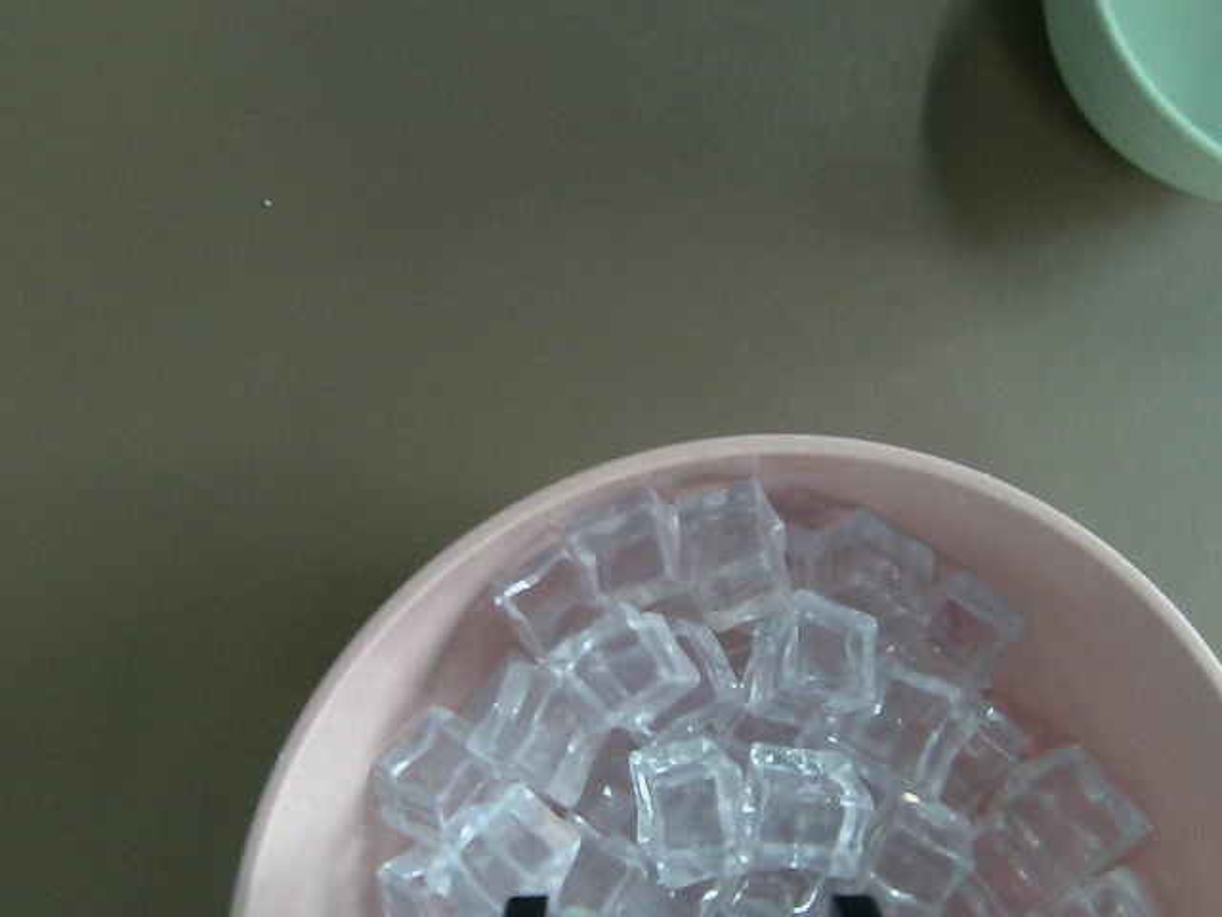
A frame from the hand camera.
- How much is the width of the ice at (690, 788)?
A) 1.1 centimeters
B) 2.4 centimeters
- B)
